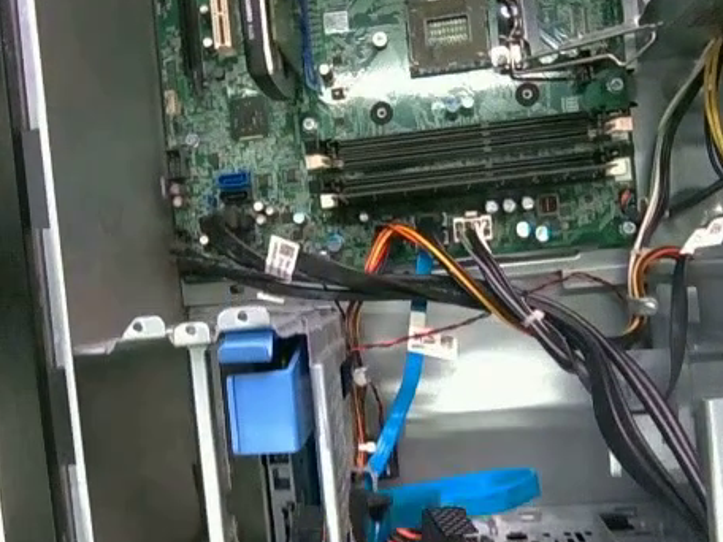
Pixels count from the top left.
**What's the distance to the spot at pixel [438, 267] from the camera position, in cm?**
29.6 centimeters.

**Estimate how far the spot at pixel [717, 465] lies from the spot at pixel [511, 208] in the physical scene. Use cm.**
16.4 centimeters.

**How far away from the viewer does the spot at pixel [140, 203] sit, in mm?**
300 millimeters.

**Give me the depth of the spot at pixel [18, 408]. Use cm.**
19.1 centimeters.

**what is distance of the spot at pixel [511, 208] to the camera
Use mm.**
320 millimeters.

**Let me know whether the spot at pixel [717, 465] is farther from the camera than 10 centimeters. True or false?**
True.

